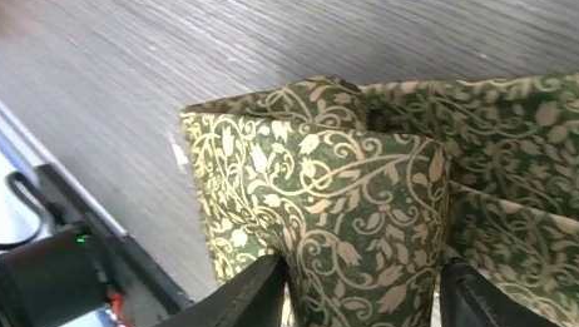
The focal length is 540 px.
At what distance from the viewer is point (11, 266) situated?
376mm

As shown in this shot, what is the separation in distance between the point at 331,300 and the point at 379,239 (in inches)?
0.76

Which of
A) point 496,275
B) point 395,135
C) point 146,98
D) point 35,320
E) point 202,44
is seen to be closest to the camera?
point 395,135

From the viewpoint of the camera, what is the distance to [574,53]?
11.7 cm

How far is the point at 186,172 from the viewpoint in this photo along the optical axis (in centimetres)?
28.6

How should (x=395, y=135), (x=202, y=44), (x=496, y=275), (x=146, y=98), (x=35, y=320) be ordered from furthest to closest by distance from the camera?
1. (x=35, y=320)
2. (x=146, y=98)
3. (x=202, y=44)
4. (x=496, y=275)
5. (x=395, y=135)

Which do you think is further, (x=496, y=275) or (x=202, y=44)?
(x=202, y=44)

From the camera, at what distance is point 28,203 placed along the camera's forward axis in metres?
0.457

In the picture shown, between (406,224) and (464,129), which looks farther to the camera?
(464,129)

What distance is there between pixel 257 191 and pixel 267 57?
85 millimetres

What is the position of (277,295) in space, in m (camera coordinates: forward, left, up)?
(0.133, 0.003, -0.032)

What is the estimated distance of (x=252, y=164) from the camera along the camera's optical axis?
0.134 metres

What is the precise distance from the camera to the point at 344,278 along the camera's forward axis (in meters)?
0.123

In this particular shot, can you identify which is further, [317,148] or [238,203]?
[238,203]

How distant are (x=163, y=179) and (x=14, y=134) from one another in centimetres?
27.0

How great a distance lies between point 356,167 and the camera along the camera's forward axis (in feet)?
0.381

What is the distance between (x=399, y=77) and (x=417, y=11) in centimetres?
2.0

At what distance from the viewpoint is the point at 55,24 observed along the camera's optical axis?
1.182ft

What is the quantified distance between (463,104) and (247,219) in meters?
0.063

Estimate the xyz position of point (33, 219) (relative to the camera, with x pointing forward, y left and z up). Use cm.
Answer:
(48.5, 21.1, -4.8)

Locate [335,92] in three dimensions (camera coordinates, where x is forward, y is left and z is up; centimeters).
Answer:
(14.8, -1.3, 1.9)

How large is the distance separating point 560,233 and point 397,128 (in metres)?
0.057

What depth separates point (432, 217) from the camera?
120 millimetres
